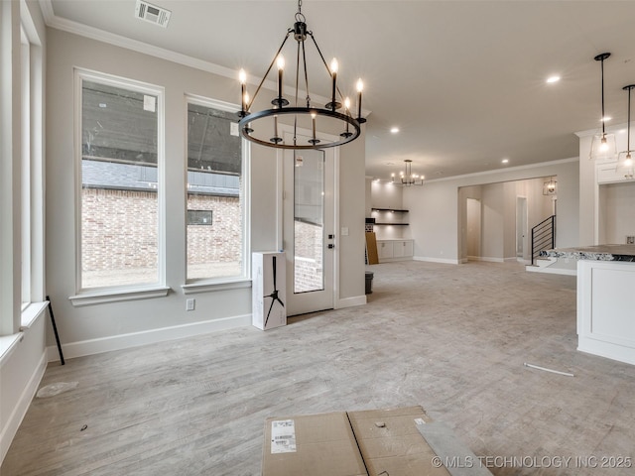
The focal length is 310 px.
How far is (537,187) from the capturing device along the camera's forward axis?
11.9m

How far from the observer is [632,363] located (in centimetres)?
271

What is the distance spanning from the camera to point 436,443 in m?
1.07

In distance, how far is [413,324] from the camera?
12.6 ft

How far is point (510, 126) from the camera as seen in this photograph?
5.49 meters

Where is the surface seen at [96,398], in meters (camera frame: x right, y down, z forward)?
(-1.56, 1.13, 2.15)

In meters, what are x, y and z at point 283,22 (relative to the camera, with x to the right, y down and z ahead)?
(-0.31, -1.95, 2.75)

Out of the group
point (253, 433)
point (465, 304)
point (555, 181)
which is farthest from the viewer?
point (555, 181)

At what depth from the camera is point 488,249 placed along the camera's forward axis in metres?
11.4

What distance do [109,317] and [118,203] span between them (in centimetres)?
112

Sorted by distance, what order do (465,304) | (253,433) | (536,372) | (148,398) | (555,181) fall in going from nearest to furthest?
(253,433)
(148,398)
(536,372)
(465,304)
(555,181)

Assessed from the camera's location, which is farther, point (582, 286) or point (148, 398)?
point (582, 286)

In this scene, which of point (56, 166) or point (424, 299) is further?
point (424, 299)

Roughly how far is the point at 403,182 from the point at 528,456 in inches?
320

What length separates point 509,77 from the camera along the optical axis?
3727mm

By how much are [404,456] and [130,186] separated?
3293mm

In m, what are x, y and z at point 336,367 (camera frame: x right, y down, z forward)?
(0.17, 1.12, 2.64)

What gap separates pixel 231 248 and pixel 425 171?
774 cm

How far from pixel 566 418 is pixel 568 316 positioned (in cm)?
292

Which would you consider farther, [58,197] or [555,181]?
[555,181]

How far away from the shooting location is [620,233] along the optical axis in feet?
19.4

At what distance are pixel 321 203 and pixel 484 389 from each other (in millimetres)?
2909

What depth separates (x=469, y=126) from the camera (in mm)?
5516
